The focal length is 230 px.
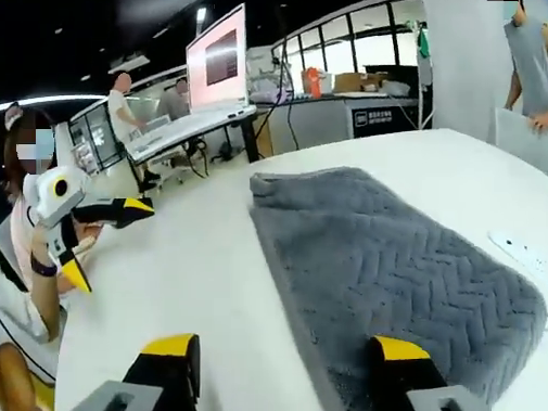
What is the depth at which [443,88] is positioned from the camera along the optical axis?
1617 millimetres

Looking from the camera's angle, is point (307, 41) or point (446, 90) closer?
point (446, 90)

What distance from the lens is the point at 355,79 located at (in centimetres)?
228.0

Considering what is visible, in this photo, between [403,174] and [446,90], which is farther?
[446,90]

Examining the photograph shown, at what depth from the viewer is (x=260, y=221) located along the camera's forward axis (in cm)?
30.1

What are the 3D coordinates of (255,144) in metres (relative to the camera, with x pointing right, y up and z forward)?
(-0.055, 0.181, 0.660)

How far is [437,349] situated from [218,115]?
19.52 inches

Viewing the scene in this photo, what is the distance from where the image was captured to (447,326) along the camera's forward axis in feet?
0.366

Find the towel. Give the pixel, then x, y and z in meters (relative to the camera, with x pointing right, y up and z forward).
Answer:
[392,266], at (0.101, -0.050, 0.172)

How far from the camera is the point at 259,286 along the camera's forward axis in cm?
21.8

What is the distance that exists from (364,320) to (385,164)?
381 mm

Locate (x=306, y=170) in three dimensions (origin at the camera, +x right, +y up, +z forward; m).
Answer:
(0.064, 0.070, 0.450)

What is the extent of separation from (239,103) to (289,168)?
17.9cm

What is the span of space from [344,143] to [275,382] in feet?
1.893

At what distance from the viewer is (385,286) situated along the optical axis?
0.511 feet

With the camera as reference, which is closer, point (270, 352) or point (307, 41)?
point (270, 352)

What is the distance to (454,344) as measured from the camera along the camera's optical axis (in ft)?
0.323

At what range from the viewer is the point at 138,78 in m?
4.545
